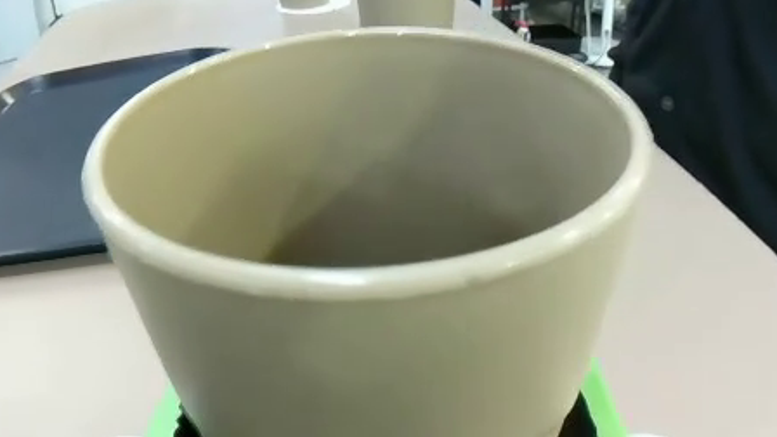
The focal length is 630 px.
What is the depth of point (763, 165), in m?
0.476
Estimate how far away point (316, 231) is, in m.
0.132
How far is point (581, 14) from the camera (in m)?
2.944
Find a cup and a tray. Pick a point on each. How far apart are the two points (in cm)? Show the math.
Cup: pixel (375, 181), depth: about 12.9 cm
Tray: pixel (0, 203), depth: about 38.9 cm
Gap across the image: about 26.1 cm
Depth gap = 38.9 - 12.9 = 26.0 cm
Total distance = sqrt(gap across the image^2 + depth gap^2) = sqrt(26.1^2 + 26.0^2) = 36.8 cm
